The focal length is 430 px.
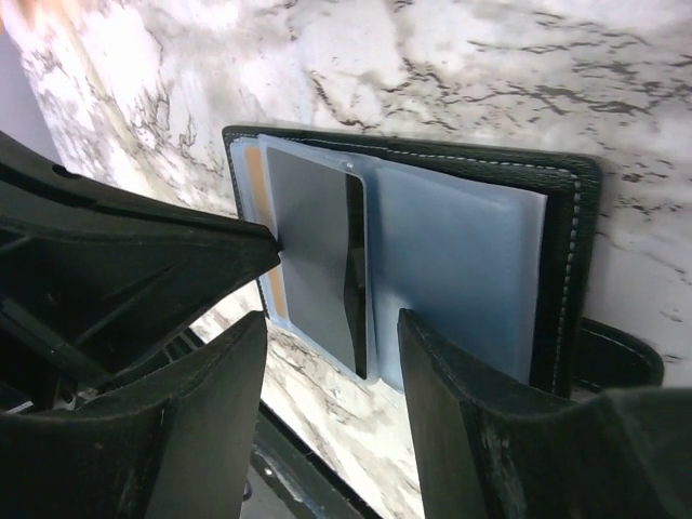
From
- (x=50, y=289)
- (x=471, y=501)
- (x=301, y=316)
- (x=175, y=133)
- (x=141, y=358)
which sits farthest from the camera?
(x=175, y=133)

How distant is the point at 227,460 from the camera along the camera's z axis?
94mm

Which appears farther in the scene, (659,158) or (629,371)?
(629,371)

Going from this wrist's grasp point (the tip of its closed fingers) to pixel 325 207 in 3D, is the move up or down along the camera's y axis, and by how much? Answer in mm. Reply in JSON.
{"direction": "up", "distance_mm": 39}

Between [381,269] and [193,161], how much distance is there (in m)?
0.15

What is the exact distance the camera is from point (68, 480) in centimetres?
4.7

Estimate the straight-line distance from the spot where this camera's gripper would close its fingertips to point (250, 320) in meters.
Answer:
0.03

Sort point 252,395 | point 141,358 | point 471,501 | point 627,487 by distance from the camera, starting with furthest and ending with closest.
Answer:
point 141,358
point 252,395
point 471,501
point 627,487

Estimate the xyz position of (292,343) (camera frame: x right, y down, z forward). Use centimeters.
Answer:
(-3.3, 4.7, 24.7)

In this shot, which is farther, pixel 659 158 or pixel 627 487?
pixel 659 158

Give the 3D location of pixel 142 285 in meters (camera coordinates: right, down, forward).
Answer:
(-0.076, 0.009, 0.156)

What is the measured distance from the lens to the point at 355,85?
13.0 cm

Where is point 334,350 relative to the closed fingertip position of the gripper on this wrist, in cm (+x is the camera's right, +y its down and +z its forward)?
(0.0, 1.9, 3.3)

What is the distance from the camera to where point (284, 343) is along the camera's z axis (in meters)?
0.26

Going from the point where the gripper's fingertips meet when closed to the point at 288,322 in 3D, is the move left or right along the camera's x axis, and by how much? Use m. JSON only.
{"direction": "left", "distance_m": 0.024}

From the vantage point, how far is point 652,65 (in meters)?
0.08

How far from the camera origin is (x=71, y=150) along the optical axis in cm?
47.6

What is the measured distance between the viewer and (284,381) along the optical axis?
11.07 inches

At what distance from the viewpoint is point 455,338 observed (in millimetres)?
127

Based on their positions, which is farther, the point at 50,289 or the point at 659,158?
the point at 50,289

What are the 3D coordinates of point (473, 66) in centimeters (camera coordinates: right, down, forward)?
(3.0, -4.7, 10.1)

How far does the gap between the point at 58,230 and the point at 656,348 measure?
6.50 inches

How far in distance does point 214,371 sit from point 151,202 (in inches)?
3.74

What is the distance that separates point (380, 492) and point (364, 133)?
207 mm

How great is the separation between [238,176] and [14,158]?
8.0 centimetres

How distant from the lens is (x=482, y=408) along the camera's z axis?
62mm

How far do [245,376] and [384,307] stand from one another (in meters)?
0.06
